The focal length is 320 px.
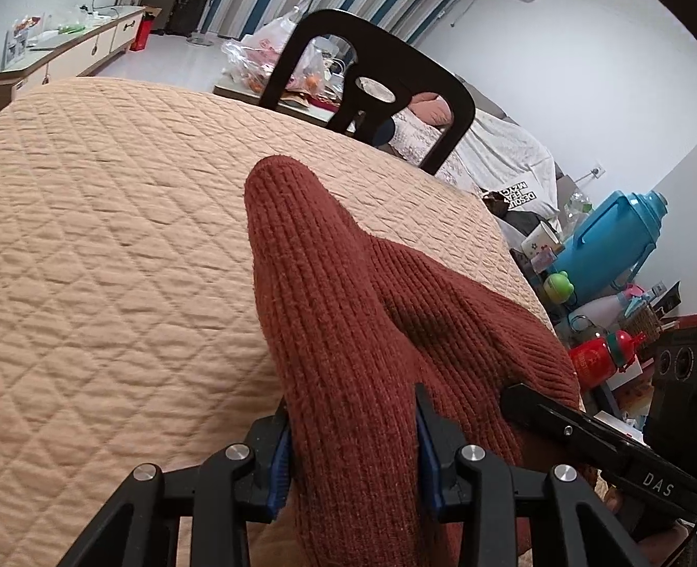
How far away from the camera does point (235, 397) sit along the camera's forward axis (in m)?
0.163

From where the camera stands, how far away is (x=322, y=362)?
0.091 meters

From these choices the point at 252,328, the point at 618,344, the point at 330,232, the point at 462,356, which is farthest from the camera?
the point at 618,344

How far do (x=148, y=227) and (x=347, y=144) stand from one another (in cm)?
32.3

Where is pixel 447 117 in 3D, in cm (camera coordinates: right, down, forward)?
(78.7, -135.8, 225.1)

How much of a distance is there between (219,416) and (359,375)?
0.106 m

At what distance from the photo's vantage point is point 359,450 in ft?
0.258

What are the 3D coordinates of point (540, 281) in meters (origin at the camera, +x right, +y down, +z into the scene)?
(0.386, -0.010, 0.562)

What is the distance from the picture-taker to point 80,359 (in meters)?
0.123

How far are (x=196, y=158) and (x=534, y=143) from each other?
7.270 feet

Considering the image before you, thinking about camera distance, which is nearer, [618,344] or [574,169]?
[618,344]

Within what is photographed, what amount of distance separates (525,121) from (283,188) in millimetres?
2590

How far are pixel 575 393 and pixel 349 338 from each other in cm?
14.6

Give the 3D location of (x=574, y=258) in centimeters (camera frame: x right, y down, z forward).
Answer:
(49.3, -6.5, 57.2)

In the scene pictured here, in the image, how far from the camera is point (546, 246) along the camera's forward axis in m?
0.584

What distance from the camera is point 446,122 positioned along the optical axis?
226.9cm

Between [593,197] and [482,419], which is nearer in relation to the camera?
[482,419]

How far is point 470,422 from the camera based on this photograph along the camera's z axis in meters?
0.129

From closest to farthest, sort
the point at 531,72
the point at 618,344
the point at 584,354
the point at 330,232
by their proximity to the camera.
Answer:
the point at 330,232 → the point at 618,344 → the point at 584,354 → the point at 531,72

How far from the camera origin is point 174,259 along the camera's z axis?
192mm

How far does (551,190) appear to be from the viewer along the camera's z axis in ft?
5.175

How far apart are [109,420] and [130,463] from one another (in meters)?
0.025

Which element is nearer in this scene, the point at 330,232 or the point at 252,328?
the point at 330,232
